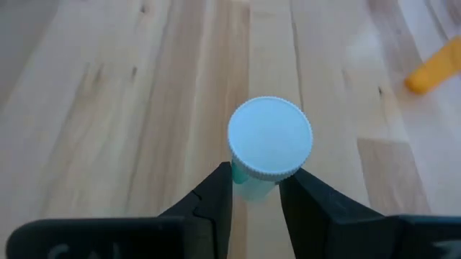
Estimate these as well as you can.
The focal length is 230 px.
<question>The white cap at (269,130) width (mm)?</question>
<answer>26 millimetres, roughly.</answer>
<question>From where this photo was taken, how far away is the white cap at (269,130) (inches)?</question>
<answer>Its depth is about 2.9 inches.</answer>
